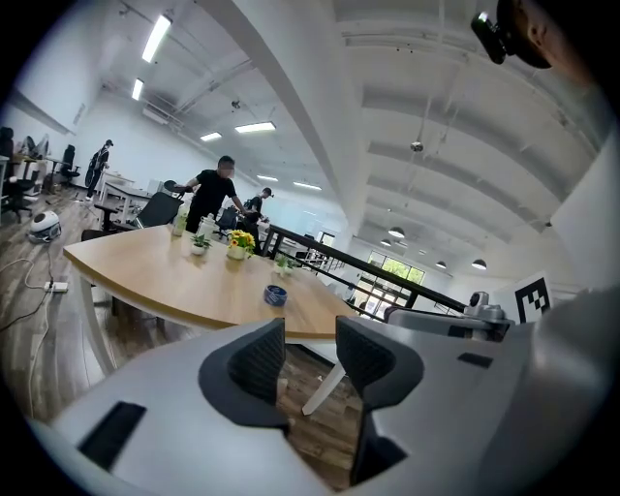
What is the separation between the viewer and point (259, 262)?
3.136ft

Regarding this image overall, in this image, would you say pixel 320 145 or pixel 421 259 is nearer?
pixel 320 145

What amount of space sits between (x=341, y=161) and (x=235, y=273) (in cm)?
241.2

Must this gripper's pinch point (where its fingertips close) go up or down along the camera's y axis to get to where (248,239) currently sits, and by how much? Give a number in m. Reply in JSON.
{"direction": "up", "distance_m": 0.101}

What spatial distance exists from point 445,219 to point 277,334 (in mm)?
5773

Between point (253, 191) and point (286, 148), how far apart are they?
2.91m

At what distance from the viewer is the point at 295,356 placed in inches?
45.01

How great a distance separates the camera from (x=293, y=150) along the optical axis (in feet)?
12.57

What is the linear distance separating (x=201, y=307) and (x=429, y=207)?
17.648ft

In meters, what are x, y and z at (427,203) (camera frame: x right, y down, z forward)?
(3.464, -1.297, 3.549)

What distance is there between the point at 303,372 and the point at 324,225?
17.054 feet

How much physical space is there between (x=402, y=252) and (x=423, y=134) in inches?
185.00

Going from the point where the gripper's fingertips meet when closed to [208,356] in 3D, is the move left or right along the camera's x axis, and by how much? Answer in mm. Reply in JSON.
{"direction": "left", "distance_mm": 51}

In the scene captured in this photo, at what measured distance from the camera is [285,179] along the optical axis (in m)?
5.89

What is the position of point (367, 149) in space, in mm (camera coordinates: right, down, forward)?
(1358, -2327, 2958)

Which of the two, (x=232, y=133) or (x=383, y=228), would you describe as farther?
(x=383, y=228)

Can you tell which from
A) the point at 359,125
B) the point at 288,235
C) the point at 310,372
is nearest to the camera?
the point at 310,372

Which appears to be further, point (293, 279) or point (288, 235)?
point (288, 235)

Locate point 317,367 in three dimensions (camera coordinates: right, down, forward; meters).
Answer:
(0.063, 1.072, 1.092)

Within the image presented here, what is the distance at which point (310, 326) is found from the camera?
1.503 ft

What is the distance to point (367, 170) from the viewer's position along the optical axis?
3806 millimetres

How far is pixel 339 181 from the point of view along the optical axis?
98.96 inches

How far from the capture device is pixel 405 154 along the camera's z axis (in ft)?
8.62

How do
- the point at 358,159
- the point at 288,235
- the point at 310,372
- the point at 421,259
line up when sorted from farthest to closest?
the point at 421,259
the point at 358,159
the point at 288,235
the point at 310,372

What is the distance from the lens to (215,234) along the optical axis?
12.801 feet

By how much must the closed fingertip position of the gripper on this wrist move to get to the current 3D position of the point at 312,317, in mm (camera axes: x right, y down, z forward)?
(0, 214, 420)

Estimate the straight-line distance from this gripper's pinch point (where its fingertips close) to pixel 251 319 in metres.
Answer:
0.35
